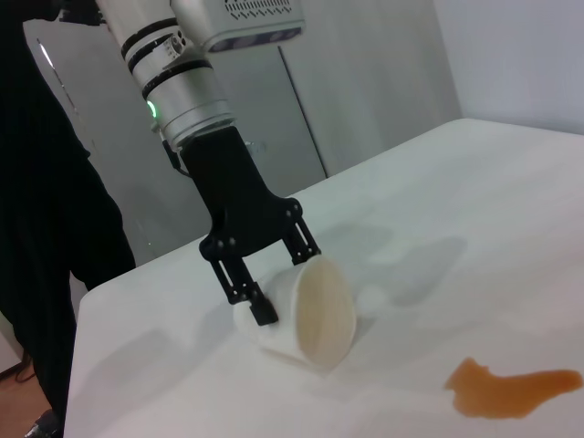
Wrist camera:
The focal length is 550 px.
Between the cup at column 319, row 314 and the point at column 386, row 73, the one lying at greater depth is the point at column 386, row 73.
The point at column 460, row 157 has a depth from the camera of 688 millimetres.
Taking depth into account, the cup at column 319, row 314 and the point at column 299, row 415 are 76 millimetres apart.
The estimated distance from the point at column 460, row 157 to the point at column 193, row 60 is 420 millimetres.
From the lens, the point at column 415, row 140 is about 811 millimetres away.
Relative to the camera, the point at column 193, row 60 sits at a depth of 367 millimetres.
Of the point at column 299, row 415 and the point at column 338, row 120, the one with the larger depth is the point at column 338, row 120.
